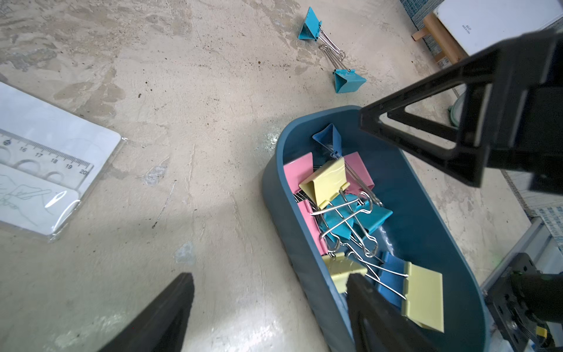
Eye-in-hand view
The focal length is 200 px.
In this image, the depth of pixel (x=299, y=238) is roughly 5.7 inches.
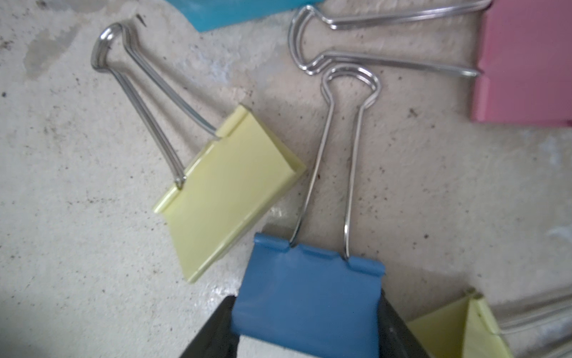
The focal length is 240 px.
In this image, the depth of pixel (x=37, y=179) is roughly 4.9 inches.
